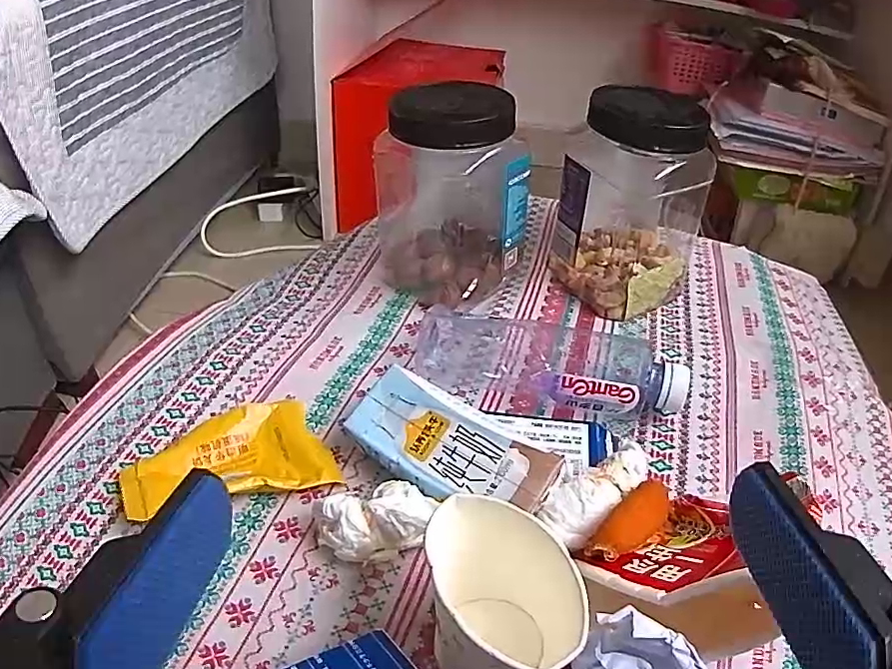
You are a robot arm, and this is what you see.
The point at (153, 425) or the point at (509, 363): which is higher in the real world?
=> The point at (509, 363)
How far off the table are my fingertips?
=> 185 millimeters
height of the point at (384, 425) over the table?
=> 34 millimeters
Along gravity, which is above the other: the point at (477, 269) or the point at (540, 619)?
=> The point at (540, 619)
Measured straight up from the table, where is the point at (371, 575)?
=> 0 millimeters
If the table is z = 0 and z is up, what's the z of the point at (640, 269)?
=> 43 millimeters
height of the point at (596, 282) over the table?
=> 24 millimeters
